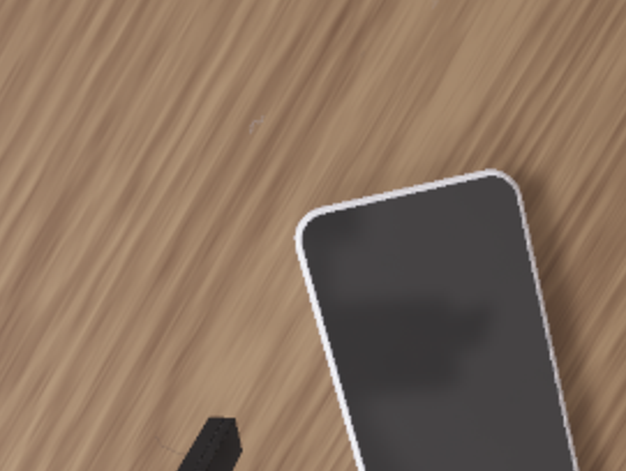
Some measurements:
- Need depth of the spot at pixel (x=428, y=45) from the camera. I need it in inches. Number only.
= 9
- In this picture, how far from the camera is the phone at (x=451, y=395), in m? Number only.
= 0.23
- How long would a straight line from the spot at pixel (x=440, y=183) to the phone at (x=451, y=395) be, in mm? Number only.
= 72
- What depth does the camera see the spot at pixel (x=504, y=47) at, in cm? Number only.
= 24
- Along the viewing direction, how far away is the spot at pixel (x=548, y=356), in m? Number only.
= 0.23
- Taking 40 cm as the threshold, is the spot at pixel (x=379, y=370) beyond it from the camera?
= No.
